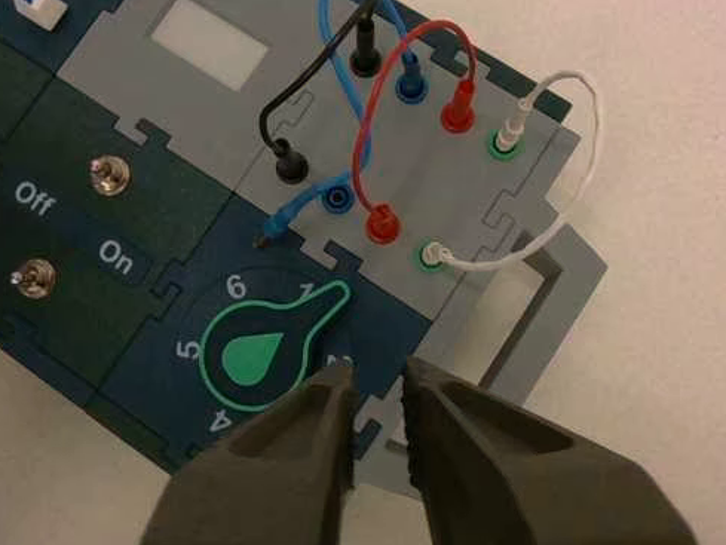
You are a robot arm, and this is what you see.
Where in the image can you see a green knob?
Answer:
260,352
